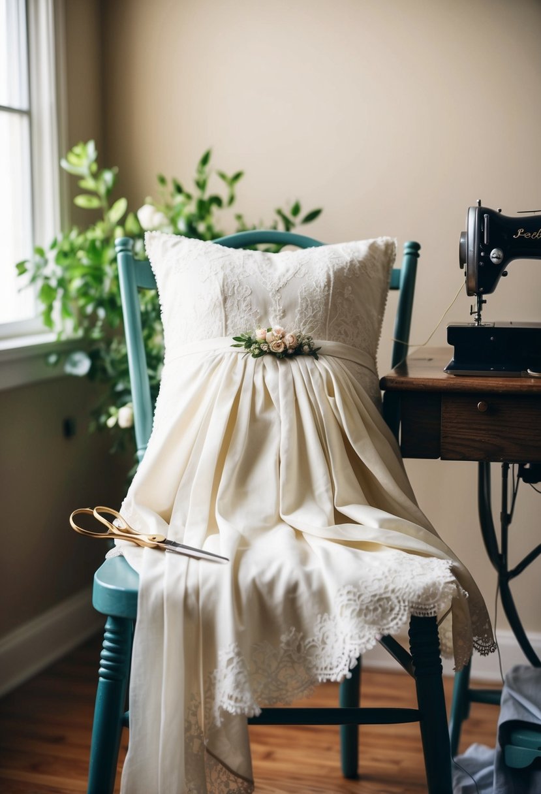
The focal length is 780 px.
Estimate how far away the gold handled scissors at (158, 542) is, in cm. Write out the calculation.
Opposite edges: (69, 525), (227, 558)
True size across the view ≈ 24.0 cm
Size in the image = sqrt((227 - 69)^2 + (558 - 525)^2) = 161 px
Distance from the camera = focal length * true size / size in the image = 780 * 24.0 / 161 = 116.3 cm
